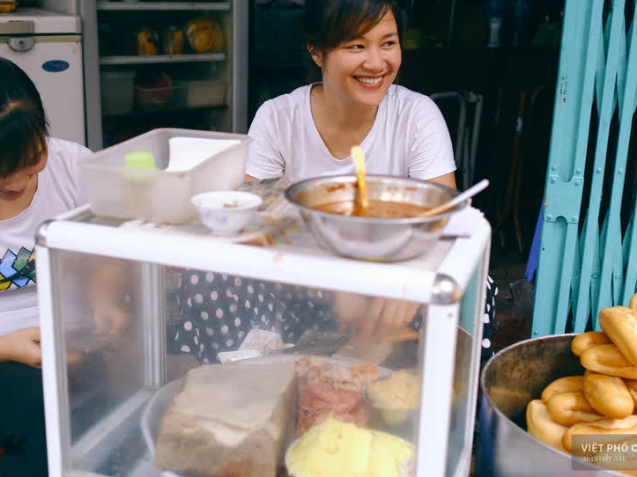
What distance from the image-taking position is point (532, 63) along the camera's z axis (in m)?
4.30

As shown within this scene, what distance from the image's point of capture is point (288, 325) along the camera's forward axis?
1.42 metres

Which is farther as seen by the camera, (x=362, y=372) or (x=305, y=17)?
(x=305, y=17)

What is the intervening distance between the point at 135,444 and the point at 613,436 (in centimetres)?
87

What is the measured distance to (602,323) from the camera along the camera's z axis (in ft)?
4.68

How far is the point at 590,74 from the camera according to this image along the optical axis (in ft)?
5.81

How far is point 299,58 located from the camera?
4218 millimetres

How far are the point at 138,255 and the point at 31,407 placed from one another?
0.77m

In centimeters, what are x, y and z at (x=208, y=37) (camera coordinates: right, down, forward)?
(-59, -108, 379)

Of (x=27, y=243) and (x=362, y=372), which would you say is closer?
(x=362, y=372)

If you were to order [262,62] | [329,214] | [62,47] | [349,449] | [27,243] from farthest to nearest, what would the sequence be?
[262,62] → [62,47] → [27,243] → [349,449] → [329,214]

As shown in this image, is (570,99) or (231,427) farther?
(570,99)

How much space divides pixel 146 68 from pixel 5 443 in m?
2.64

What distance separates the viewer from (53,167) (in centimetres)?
177

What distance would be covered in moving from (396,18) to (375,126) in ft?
1.00

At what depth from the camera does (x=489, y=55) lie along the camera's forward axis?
421 cm

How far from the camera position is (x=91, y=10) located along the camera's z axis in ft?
10.5

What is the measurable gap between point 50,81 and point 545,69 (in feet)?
9.66

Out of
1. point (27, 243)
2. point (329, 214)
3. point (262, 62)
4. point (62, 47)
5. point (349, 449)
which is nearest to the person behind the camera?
point (329, 214)

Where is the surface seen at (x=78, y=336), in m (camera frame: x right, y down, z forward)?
(-0.38, 0.15, 1.12)

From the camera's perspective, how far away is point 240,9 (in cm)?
377

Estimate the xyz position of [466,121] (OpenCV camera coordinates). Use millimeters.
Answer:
(841, -668, 3989)

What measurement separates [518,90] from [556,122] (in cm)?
255
